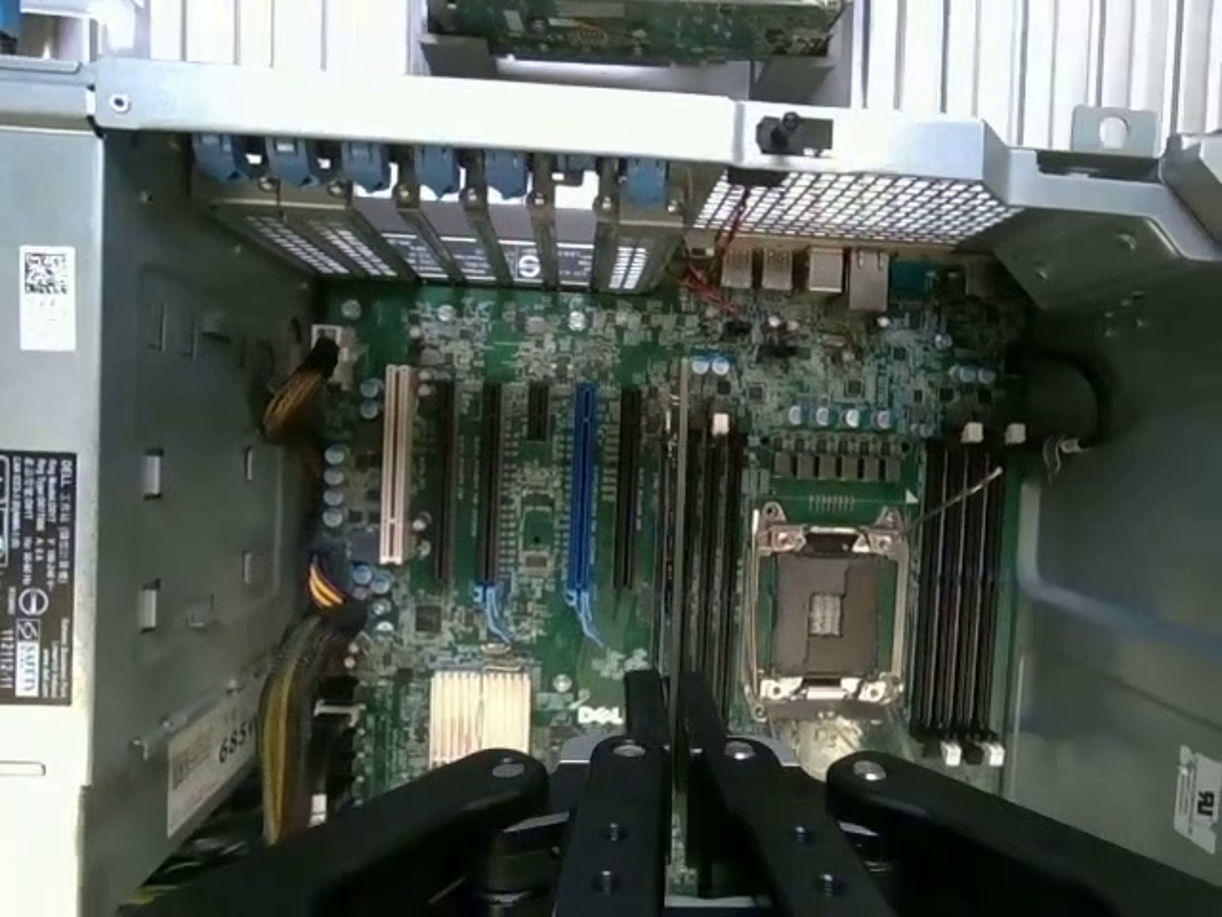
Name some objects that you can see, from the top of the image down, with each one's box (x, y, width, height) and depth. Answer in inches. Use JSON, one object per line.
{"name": "metal computer case", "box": [0, 59, 1222, 854], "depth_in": 11.4}
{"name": "green circuit board", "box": [319, 260, 704, 539], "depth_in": 13.6}
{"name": "black yellow cable bundle", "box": [262, 338, 78, 107], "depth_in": 10.6}
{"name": "black yellow cable bundle", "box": [307, 556, 41, 55], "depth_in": 11.8}
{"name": "black yellow cable bundle", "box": [258, 615, 90, 229], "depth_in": 10.1}

